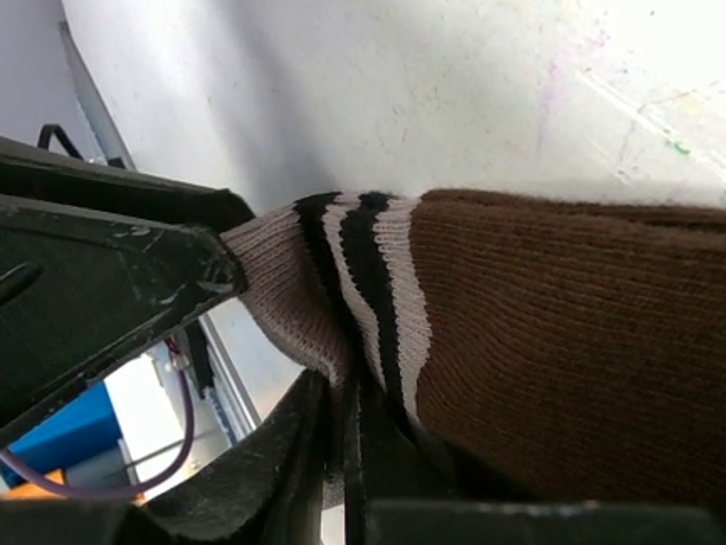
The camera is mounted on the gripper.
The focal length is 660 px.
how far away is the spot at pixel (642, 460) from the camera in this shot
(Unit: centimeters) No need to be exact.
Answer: 7 centimeters
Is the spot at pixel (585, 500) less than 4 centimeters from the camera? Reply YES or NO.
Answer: NO
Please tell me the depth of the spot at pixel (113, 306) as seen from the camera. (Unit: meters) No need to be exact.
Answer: 0.13 meters
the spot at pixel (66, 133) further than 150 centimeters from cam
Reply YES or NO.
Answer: NO
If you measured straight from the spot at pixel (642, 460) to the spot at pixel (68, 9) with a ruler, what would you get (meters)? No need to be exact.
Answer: 0.59 meters
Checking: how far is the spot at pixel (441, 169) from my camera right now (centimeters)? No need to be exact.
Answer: 10 centimeters
